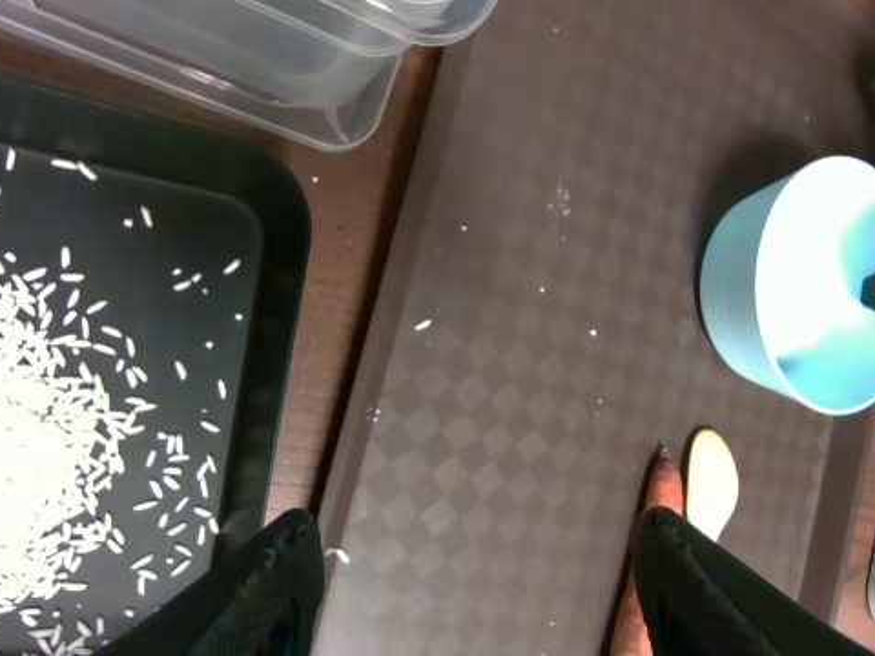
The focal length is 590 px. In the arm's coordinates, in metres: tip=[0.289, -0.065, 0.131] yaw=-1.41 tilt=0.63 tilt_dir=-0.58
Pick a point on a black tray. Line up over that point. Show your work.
Black tray: at (159, 153)
Going straight down, the gripper lands at: (306, 415)
Gap right in the picture ≈ -0.049 m
Gap up in the picture ≈ 0.086 m
Picture right, in the arm's axes = (cos(yaw), sin(yaw)) = (cos(-1.41), sin(-1.41)) = (0.160, -0.987)
Picture up, in the arm's axes = (-sin(yaw), cos(yaw)) = (0.987, 0.160)
Move = gap right · picture right + gap up · picture up = -0.049 · (0.160, -0.987) + 0.086 · (0.987, 0.160) = (0.077, 0.062) m
Target = tip + move = (0.289, -0.065) + (0.077, 0.062) = (0.366, -0.003) m
Distance to move = √(0.077² + 0.062²) = 0.099 m
Already lined up (within 0.02 m)? 0.099 ≥ 0.02, so no
